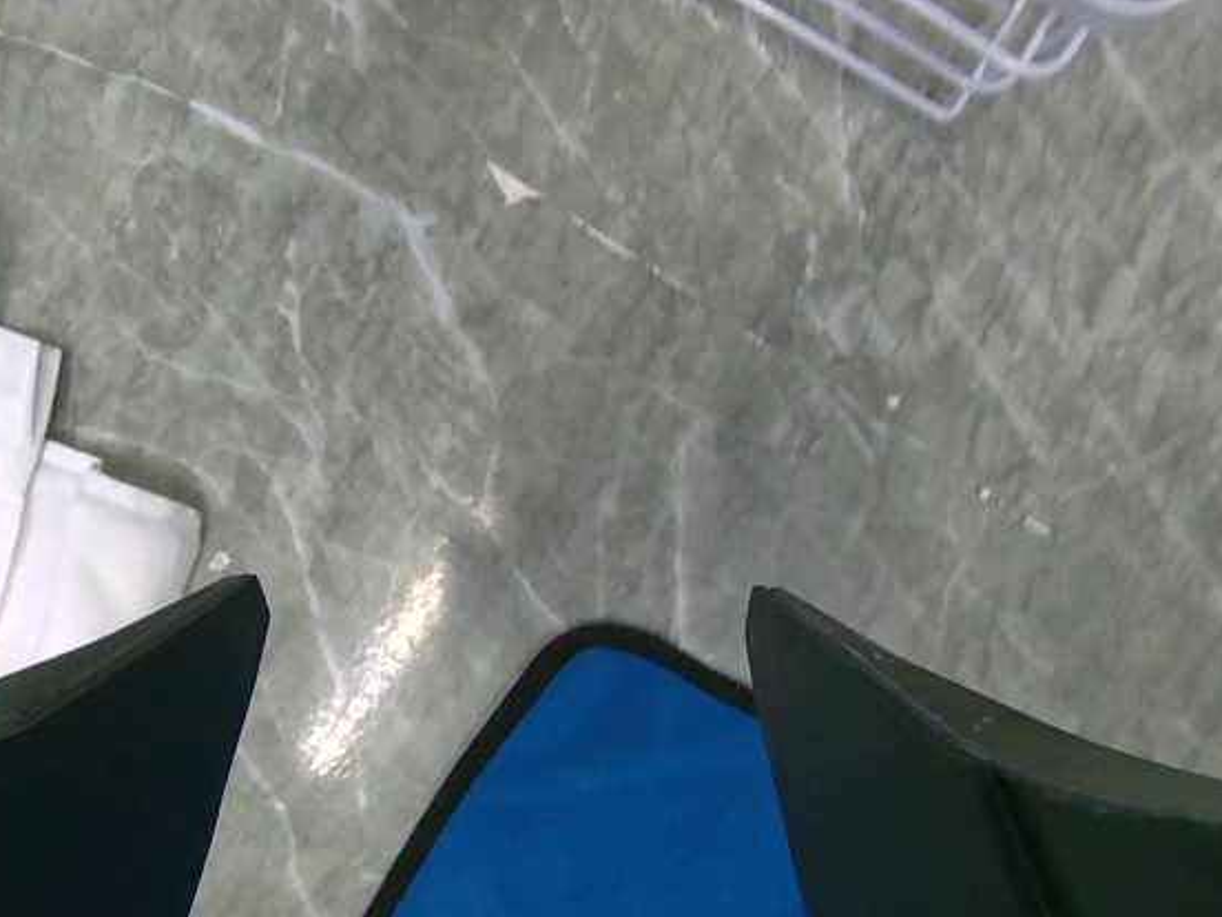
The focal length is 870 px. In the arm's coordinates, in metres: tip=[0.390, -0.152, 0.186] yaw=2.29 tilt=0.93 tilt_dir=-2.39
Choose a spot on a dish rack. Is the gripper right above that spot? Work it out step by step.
Dish rack: pixel (941, 34)
Where the gripper would land: (542, 568)
Error right in the picture ≈ 0.147 m
Error up in the picture ≈ 0.200 m
Picture right, in the arm's axes = (cos(yaw), sin(yaw)) = (cos(2.29), sin(2.29)) = (-0.659, 0.752)
Picture up, in the arm's axes = (-sin(yaw), cos(yaw)) = (-0.752, -0.659)
Move = error right × picture right + error up × picture up = 0.147 × (-0.659, 0.752) + 0.200 × (-0.752, -0.659) = (-0.247, -0.021) m
Target = tip + move = (0.390, -0.152) + (-0.247, -0.021) = (0.143, -0.173) m
Distance to move = √((-0.247)² + (-0.021)²) = 0.248 m
Lined up (within 0.02 m)? 0.248 ≥ 0.02, so no
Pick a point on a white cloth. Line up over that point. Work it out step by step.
White cloth: pixel (12, 371)
Where the gripper would land: (542, 568)
Error right in the picture ≈ -0.194 m
Error up in the picture ≈ 0.070 m
Picture right, in the arm's axes = (cos(yaw), sin(yaw)) = (cos(2.29), sin(2.29)) = (-0.659, 0.752)
Picture up, in the arm's axes = (-sin(yaw), cos(yaw)) = (-0.752, -0.659)
Move = error right × picture right + error up × picture up = -0.194 × (-0.659, 0.752) + 0.070 × (-0.752, -0.659) = (0.075, -0.192) m
Target = tip + move = (0.390, -0.152) + (0.075, -0.192) = (0.465, -0.344) m
Distance to move = √(0.075² + (-0.192)²) = 0.206 m
Lined up to begin with (within 0.02 m)? 0.206 ≥ 0.02, so no
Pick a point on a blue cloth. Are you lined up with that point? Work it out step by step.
Blue cloth: pixel (607, 880)
Where the gripper would land: (542, 568)
Error right in the picture ≈ 0.025 m
Error up in the picture ≈ -0.112 m
Picture right, in the arm's axes = (cos(yaw), sin(yaw)) = (cos(2.29), sin(2.29)) = (-0.659, 0.752)
Picture up, in the arm's axes = (-sin(yaw), cos(yaw)) = (-0.752, -0.659)
Move = error right × picture right + error up × picture up = 0.025 × (-0.659, 0.752) + (-0.112) × (-0.752, -0.659) = (0.068, 0.093) m
Target = tip + move = (0.390, -0.152) + (0.068, 0.093) = (0.458, -0.059) m
Distance to move = √(0.068² + 0.093²) = 0.115 m
Lined up (within 0.02 m)? 0.115 ≥ 0.02, so no
